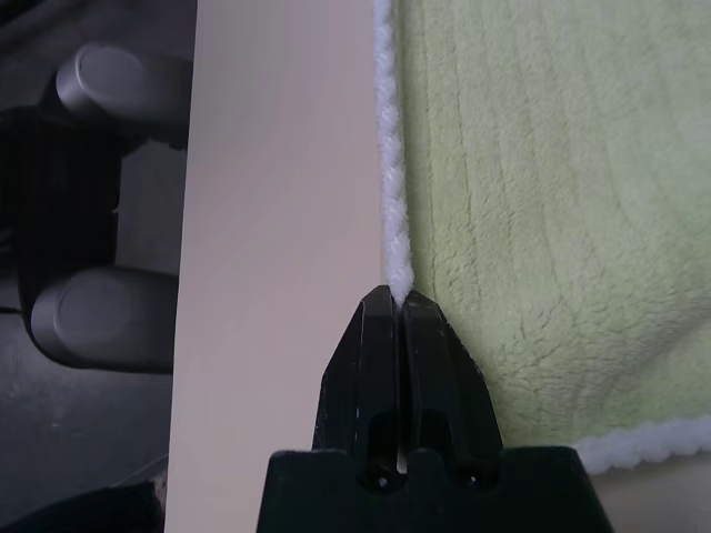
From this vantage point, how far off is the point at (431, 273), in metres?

0.143 m

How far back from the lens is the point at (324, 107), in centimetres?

20.3 cm

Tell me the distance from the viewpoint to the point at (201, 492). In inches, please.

7.0 in

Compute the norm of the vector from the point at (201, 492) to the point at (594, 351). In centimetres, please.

15.7 cm

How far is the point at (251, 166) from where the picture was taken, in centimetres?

20.5 cm

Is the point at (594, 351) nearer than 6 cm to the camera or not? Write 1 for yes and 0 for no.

0

